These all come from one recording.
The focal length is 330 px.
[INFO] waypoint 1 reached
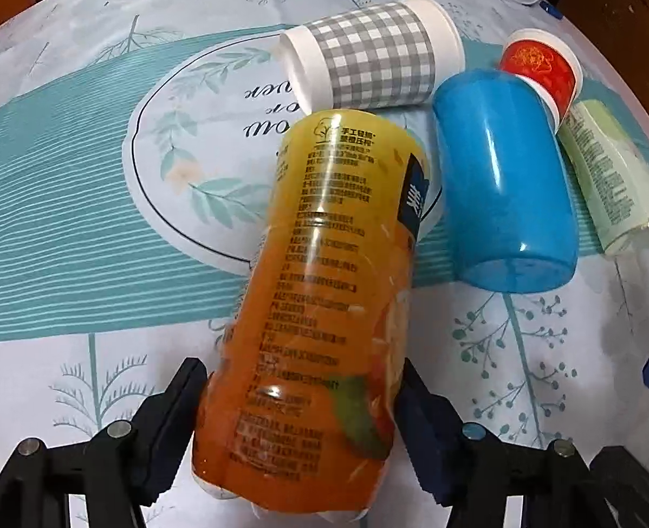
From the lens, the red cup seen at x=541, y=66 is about 16 centimeters away.
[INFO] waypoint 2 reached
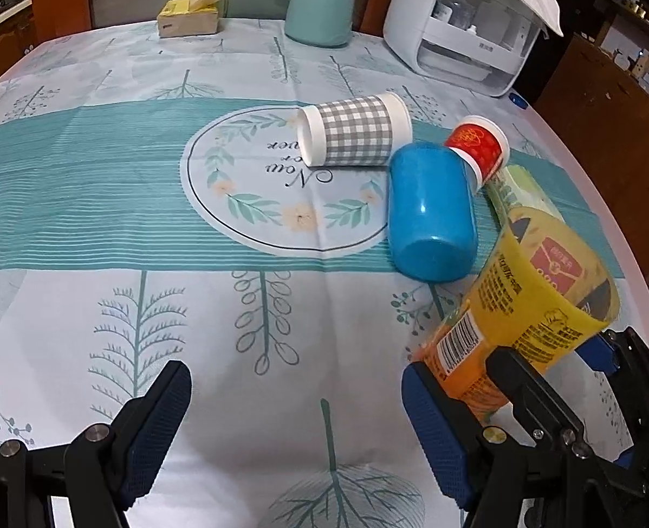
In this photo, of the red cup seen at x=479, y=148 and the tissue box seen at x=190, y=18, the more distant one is the tissue box.
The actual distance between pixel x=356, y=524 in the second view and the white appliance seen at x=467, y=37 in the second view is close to 63 centimeters.
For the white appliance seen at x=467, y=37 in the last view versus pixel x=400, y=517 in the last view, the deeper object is the white appliance seen at x=467, y=37 in the last view.
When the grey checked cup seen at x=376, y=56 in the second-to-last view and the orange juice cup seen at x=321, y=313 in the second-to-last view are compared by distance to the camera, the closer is the orange juice cup.
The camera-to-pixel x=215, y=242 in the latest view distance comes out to 23 centimeters.
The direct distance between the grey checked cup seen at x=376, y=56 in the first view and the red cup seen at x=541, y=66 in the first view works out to 12 centimeters.
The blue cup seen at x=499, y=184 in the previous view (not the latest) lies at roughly 12 centimeters from the camera.
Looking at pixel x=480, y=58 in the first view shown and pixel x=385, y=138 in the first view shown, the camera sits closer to pixel x=385, y=138 in the first view shown.
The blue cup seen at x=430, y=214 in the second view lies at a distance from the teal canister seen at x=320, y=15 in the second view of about 43 centimeters.
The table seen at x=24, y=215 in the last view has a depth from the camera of 19 centimeters.
